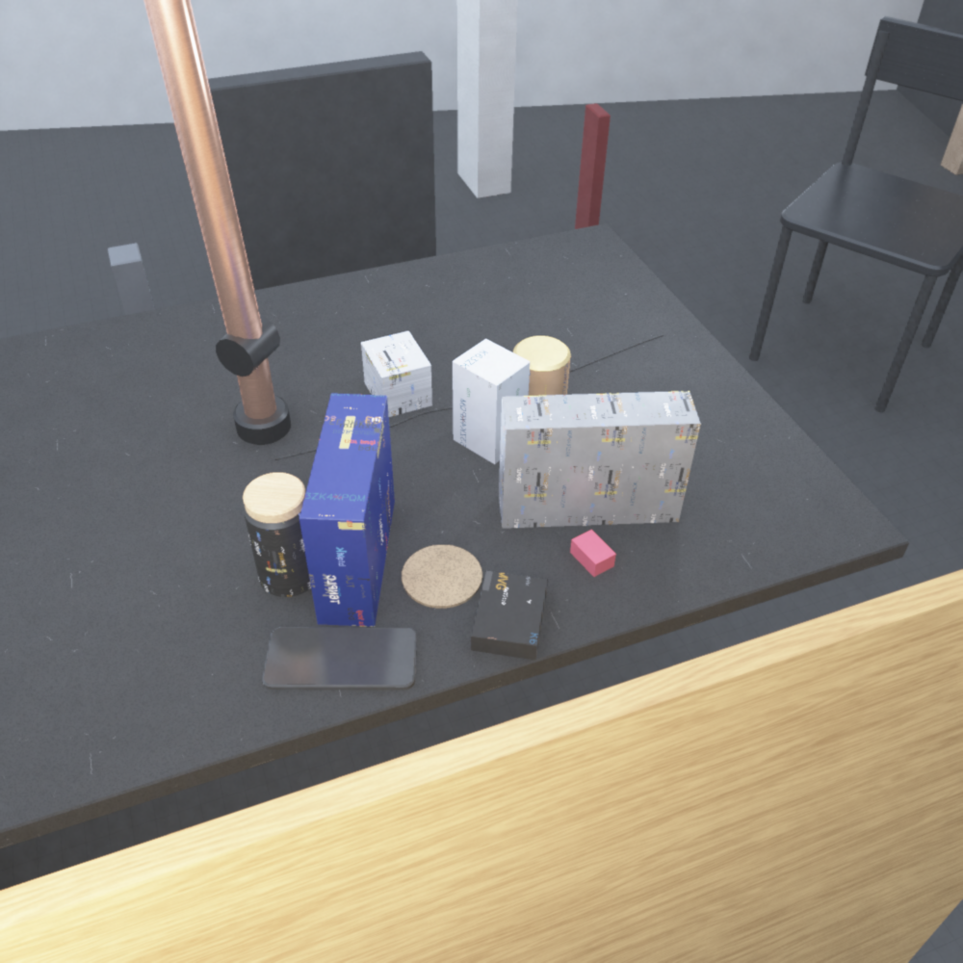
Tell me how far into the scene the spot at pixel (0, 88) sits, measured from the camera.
approx. 375.6 centimeters
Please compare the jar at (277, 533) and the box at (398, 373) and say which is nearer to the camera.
the jar
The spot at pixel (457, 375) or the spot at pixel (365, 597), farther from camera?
the spot at pixel (457, 375)
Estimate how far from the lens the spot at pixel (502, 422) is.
approx. 110.7 centimeters
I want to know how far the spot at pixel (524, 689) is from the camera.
approx. 199.5 centimeters
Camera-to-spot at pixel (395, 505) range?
approx. 119.3 centimeters
